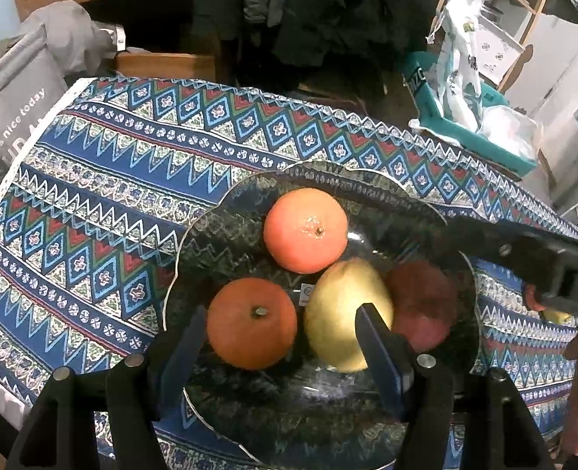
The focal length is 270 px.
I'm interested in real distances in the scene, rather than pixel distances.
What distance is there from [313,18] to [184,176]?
0.355 meters

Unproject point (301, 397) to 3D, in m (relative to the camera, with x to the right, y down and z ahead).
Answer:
(0.011, 0.129, 0.186)

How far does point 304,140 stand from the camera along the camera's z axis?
28.5 centimetres

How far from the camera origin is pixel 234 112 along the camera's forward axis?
0.280 meters

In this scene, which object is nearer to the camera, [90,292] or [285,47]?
[90,292]

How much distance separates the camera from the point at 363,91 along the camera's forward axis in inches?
26.31

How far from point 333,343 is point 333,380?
0.060 meters

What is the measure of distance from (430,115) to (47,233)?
1.970 ft

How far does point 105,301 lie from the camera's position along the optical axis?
19.3 cm

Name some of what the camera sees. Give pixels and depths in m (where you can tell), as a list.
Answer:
- dark patterned glass plate (325, 437)
- dark red apple (422, 307): 0.168 m
- yellow pear (345, 313): 0.163 m

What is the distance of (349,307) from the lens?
0.164 metres

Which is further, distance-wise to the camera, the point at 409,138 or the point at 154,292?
the point at 409,138

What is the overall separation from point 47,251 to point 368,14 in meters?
0.650

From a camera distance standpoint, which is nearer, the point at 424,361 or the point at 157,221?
the point at 424,361

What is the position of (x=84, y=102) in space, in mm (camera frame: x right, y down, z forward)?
(-256, -168, 238)

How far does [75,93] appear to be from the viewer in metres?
0.254

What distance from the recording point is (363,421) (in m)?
0.180

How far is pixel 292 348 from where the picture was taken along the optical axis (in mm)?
203
